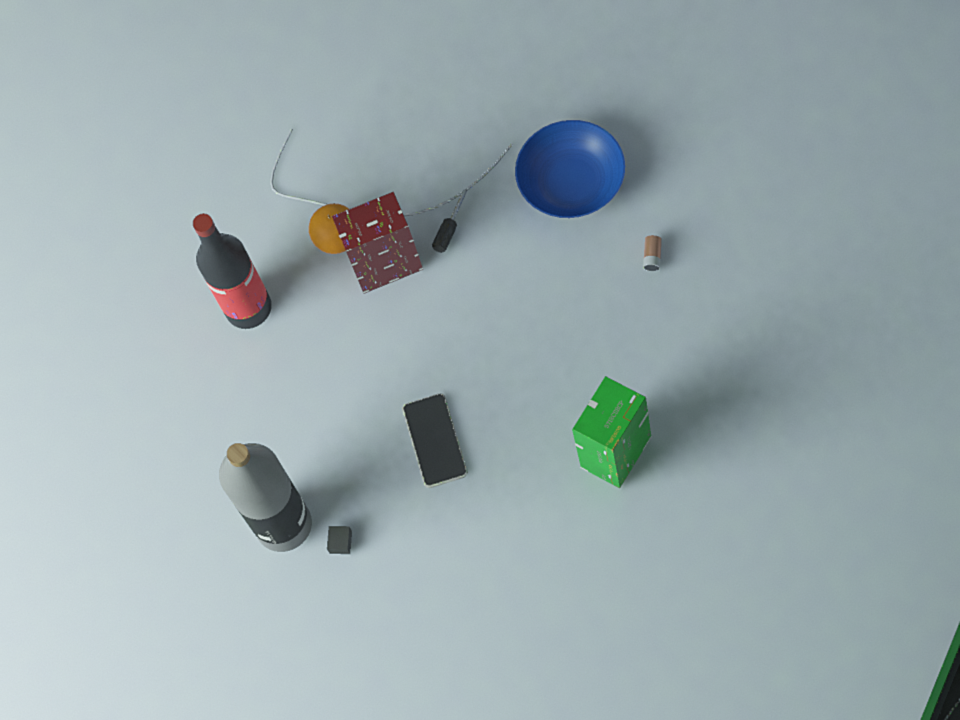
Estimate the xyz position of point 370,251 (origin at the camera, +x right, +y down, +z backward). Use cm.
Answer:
(-16.6, -16.4, -326.1)

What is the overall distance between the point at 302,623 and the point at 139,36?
42.11 inches

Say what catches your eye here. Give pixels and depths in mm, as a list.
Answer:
- phone [434, 440]: 3258 mm

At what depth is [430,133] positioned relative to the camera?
3.472 m

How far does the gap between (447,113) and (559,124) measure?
0.643 feet

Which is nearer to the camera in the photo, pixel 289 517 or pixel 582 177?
pixel 289 517

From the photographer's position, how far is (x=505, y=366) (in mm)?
3300

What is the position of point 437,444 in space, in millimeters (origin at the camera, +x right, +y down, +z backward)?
(-64, 127, -3255)

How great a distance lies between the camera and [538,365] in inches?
129.67

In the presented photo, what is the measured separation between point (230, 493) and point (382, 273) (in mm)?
496

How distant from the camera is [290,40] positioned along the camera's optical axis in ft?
11.718

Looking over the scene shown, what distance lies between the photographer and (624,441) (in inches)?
121.55

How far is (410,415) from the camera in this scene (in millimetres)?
3278

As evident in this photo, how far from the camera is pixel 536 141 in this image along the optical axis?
11.176 ft

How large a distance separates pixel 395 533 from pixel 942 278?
0.912m

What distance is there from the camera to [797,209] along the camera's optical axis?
10.964 ft

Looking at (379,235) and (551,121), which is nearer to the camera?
(379,235)

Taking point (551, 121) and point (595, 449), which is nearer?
point (595, 449)
